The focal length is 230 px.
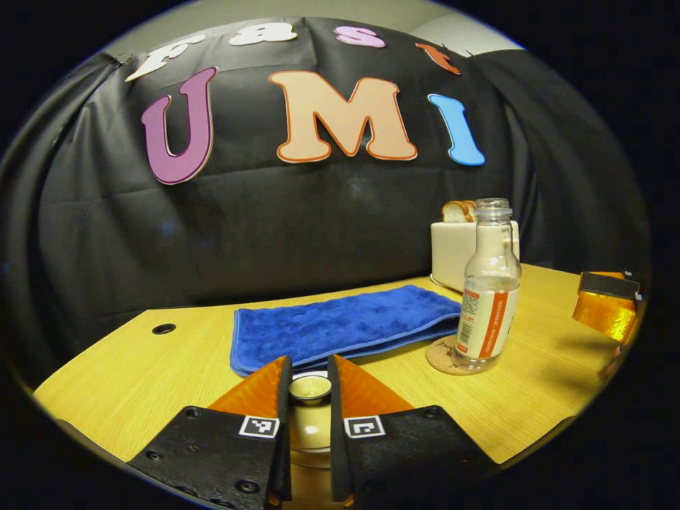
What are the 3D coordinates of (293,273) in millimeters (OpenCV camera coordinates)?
(-104, 46, 501)

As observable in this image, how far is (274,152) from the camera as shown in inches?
16.81

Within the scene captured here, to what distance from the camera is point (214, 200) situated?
0.42 m

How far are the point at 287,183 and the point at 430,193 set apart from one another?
1.174ft

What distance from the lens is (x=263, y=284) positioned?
1.609 feet

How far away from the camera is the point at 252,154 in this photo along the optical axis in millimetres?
416

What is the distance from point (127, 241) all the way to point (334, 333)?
535 mm

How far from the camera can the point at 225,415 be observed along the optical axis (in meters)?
0.06

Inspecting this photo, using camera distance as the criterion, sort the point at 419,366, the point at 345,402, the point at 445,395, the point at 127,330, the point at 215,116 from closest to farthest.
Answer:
the point at 345,402, the point at 445,395, the point at 419,366, the point at 127,330, the point at 215,116

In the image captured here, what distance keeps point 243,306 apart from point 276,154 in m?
0.39

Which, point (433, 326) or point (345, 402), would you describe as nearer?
point (345, 402)

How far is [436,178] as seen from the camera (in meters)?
0.53

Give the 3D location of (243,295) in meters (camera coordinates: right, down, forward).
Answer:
(-0.224, 0.108, 0.485)

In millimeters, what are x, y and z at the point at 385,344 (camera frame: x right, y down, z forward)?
(54, 113, 232)

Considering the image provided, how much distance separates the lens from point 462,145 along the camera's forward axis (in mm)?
536

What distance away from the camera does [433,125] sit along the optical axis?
511 mm

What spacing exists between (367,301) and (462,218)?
288 mm

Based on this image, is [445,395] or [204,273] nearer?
[445,395]

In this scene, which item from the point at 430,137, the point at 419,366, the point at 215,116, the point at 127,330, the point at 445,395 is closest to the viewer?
the point at 445,395

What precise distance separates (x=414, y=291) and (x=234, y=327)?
290 millimetres

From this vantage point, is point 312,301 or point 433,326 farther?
point 312,301

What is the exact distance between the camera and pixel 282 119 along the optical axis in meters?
0.42

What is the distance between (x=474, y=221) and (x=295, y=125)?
1.476ft
